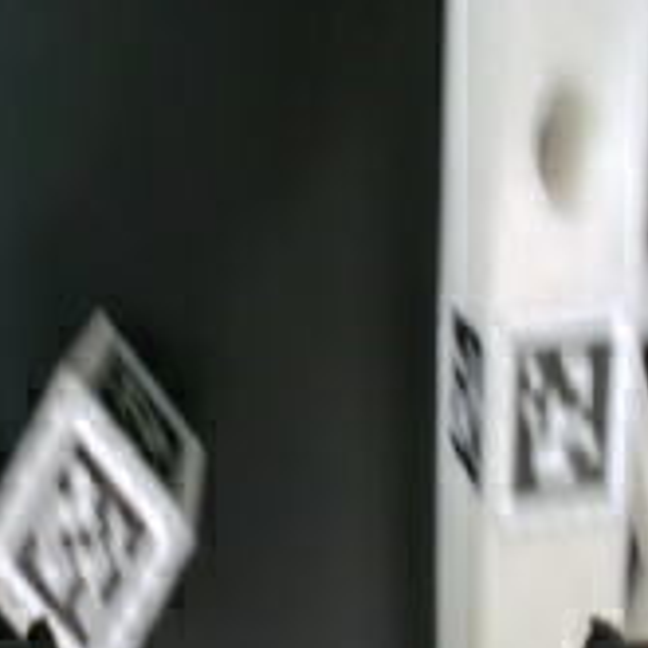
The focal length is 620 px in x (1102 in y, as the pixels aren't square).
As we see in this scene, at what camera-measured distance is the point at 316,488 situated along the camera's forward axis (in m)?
0.15

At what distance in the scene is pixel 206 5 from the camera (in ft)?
0.45

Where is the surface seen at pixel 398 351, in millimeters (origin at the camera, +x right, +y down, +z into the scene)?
(18, 4, 153)

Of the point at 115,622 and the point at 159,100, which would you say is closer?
the point at 115,622

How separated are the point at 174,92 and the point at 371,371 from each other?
5.9 centimetres

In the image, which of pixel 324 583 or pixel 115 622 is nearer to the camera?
pixel 115 622

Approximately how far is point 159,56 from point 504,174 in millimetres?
75

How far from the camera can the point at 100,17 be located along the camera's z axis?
13.6cm

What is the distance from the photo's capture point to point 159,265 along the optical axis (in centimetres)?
14.3

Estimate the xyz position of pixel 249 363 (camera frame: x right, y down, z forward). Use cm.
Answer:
(-1.8, 0.5, 14.9)

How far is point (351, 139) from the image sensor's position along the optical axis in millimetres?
145

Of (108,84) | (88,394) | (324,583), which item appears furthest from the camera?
(324,583)

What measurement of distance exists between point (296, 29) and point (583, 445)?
0.08 metres

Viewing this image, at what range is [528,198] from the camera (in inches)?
4.73

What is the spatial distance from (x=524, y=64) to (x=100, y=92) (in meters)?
0.09

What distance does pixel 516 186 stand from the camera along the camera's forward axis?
0.12 meters

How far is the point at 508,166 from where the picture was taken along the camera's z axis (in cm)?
12.0

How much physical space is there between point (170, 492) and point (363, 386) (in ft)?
0.17

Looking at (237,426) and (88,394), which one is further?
(237,426)

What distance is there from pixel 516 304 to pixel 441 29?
0.143 feet

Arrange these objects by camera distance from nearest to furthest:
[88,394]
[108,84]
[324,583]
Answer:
[88,394]
[108,84]
[324,583]

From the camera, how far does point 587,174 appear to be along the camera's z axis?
0.396 ft

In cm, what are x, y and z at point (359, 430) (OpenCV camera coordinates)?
(0.9, 1.5, 15.4)
